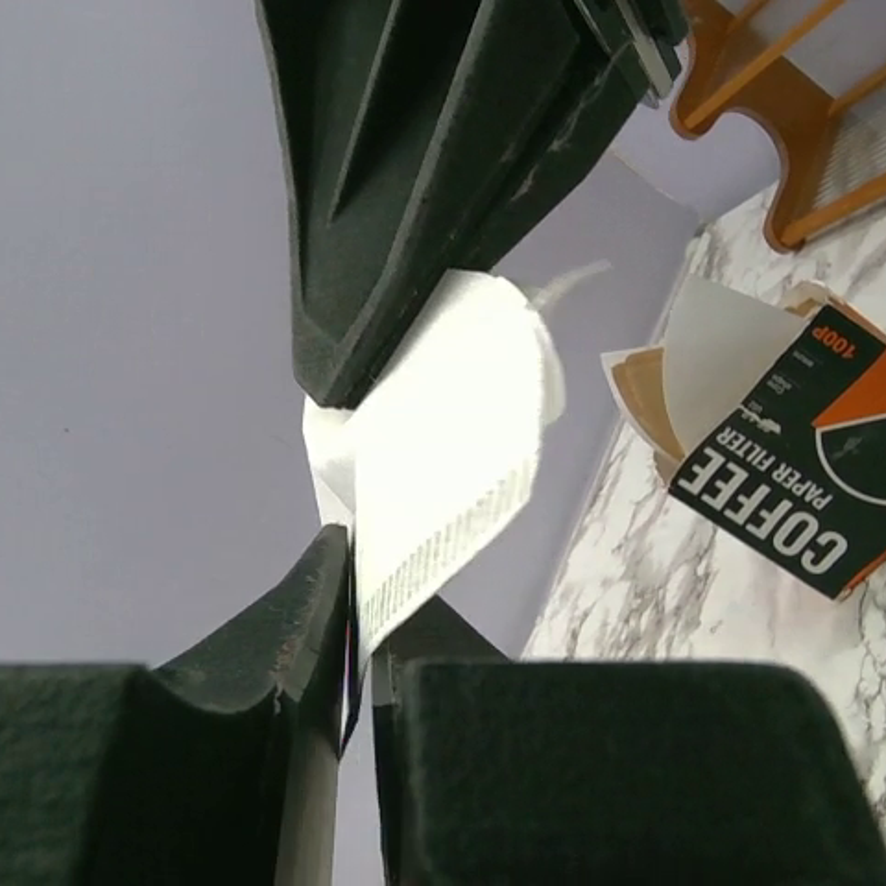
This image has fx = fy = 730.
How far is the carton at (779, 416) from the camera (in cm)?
38.6
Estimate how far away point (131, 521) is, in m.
0.654
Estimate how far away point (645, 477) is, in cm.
72.2
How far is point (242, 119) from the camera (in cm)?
75.0
